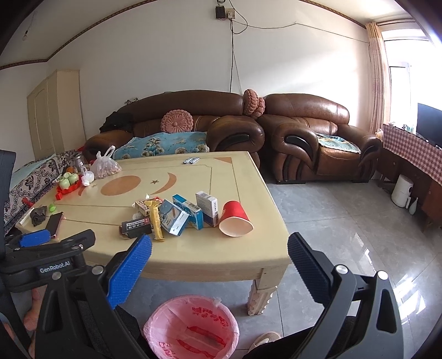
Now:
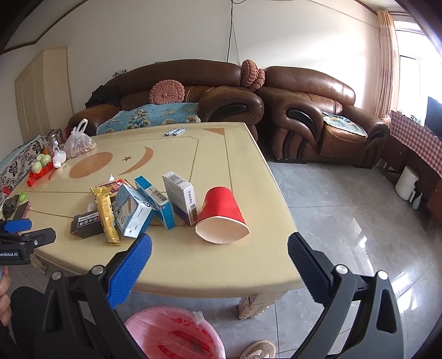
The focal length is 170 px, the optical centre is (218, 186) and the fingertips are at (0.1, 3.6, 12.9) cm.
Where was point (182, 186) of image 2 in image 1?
[210, 199]
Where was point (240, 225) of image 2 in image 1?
[247, 223]
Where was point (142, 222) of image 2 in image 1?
[182, 224]
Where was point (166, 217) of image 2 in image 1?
[198, 220]
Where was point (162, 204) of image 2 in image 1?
[197, 211]
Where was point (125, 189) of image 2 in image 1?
[168, 202]
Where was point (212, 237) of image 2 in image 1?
[230, 232]
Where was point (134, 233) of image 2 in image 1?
[176, 231]
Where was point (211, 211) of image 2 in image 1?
[228, 215]
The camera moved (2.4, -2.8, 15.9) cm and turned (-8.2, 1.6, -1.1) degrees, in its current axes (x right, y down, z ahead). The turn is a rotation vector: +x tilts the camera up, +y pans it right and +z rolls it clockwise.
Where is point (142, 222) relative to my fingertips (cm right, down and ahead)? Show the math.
Same point in image 1: (182, 224)
Lens distortion: too large to triangulate
Estimated depth ≈ 26.5 cm
Right of the camera ≈ -13.0 cm
Down from the camera ≈ 6.2 cm
Offset = (right, down, depth) − fingertips = (-13.0, 6.2, 26.5) − (0.1, 3.6, 12.9) = (-13.1, 2.6, 13.6) cm
Between the fingers? no
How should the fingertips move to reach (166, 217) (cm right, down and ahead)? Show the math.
Same point in image 1: (198, 220)
Lens distortion: too large to triangulate
Estimated depth ≈ 27.6 cm
Right of the camera ≈ -8.8 cm
Down from the camera ≈ 5.3 cm
Offset = (right, down, depth) − fingertips = (-8.8, 5.3, 27.6) − (0.1, 3.6, 12.9) = (-8.9, 1.7, 14.7) cm
Between the fingers? no
